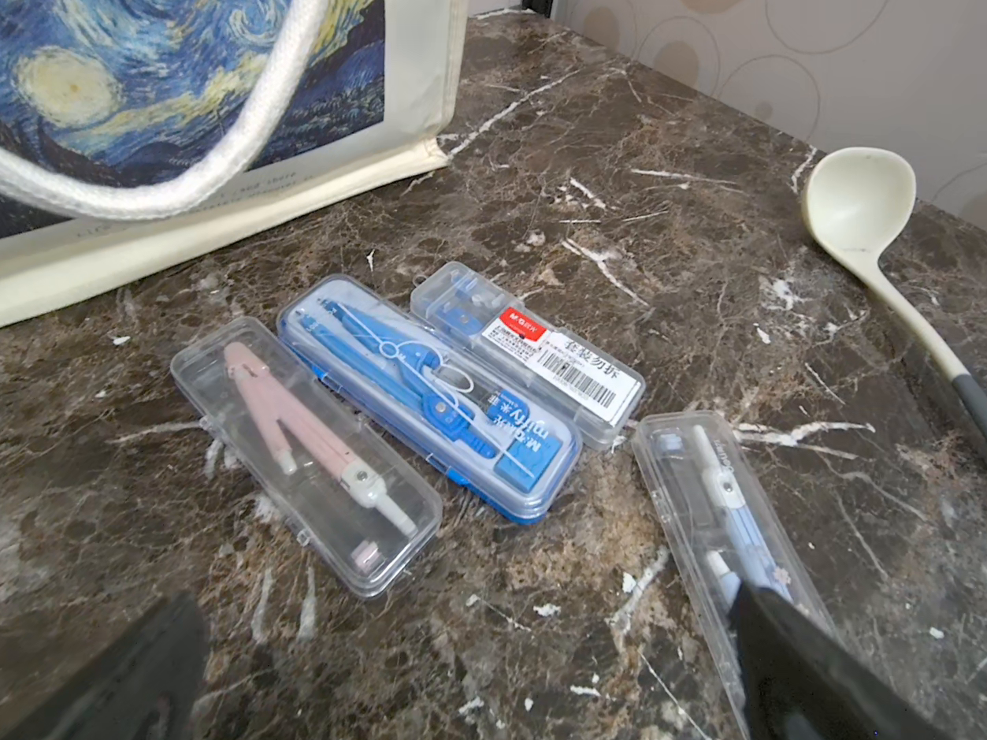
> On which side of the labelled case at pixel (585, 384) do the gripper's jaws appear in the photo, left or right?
left
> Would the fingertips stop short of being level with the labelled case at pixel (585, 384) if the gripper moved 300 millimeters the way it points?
no
